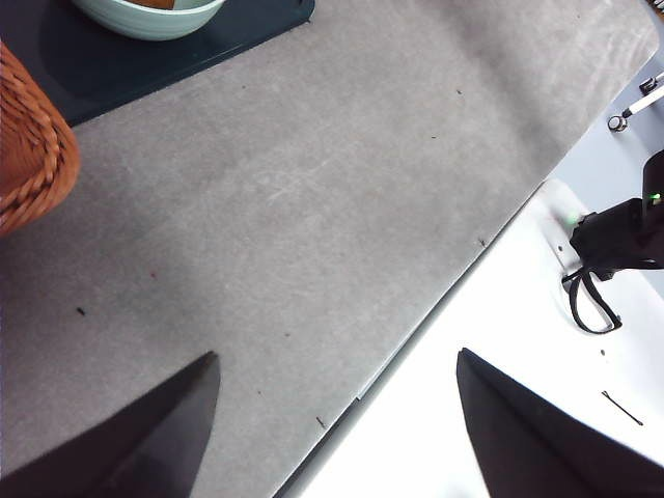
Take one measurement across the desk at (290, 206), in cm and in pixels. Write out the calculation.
Physical span: about 25.2 cm
Opposite edges: (158, 93), (421, 318)
Span in the image = sqrt((421 - 158)^2 + (318 - 93)^2) = 346 px
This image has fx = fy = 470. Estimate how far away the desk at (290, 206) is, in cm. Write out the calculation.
Distance = focal length * physical span / span in the image = 470 * 25.2 / 346 = 34.2 cm
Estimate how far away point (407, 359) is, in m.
0.35
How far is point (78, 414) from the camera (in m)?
0.25
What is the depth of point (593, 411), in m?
0.42
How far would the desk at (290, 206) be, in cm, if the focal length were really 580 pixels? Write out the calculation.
Distance = focal length * physical span / span in the image = 580 * 25.2 / 346 = 42.2 cm
